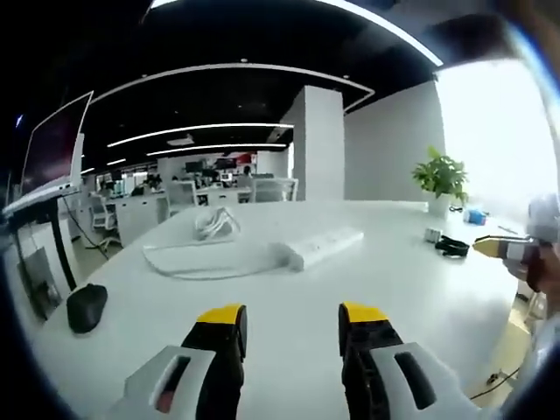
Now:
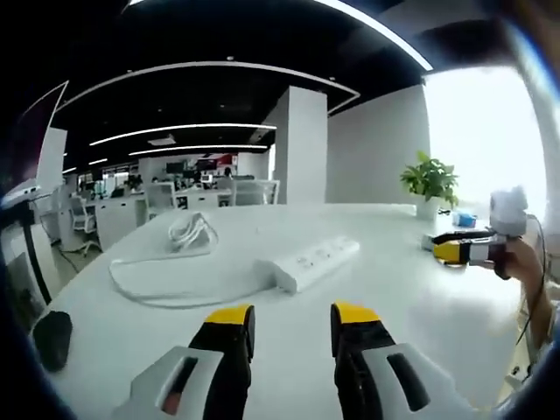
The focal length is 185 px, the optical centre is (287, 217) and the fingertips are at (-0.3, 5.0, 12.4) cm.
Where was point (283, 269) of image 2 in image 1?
[295, 251]
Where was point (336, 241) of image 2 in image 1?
[344, 230]
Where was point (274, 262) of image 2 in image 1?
[287, 244]
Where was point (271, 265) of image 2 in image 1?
[285, 247]
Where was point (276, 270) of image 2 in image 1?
[290, 252]
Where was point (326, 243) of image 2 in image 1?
[335, 232]
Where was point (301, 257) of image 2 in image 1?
[311, 243]
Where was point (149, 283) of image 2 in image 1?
[179, 262]
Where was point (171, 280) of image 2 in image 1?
[200, 260]
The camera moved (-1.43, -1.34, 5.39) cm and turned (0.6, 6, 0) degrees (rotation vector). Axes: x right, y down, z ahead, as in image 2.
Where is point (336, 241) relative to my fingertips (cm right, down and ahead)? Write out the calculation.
Same point in image 1: (344, 230)
Lens distortion: too large to triangulate
Depth by eye ≈ 35.9 cm
Right of the camera ≈ 9.8 cm
Down from the camera ≈ 4.7 cm
Offset = (right, down, depth) - fingertips = (9.8, 4.7, 35.9) - (-0.3, 5.0, 12.4) = (10.1, -0.3, 23.5) cm
Between the fingers? no
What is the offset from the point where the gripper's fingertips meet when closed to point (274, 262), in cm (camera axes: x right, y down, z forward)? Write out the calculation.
Same point in image 1: (287, 244)
Lens distortion: too large to triangulate
Depth by eye ≈ 25.0 cm
Right of the camera = (x - centre x) · depth / focal length = (274 - 287) · 25.0 / 185 = -1.8 cm
Down from the camera = (y - centre y) · depth / focal length = (262 - 217) · 25.0 / 185 = 6.1 cm
Offset = (right, down, depth) - fingertips = (-1.8, 6.1, 25.0) - (-0.3, 5.0, 12.4) = (-1.5, 1.1, 12.6) cm
Between the fingers? no
